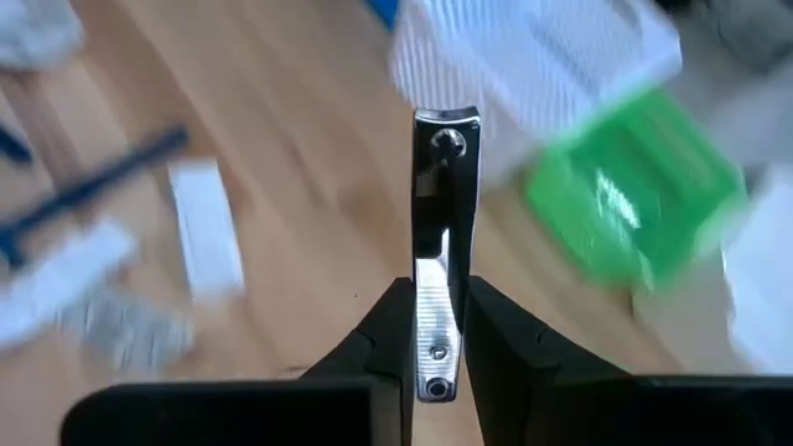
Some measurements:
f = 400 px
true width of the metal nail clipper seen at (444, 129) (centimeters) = 1.3
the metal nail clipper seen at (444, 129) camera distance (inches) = 3.3
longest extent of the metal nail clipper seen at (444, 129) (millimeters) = 72
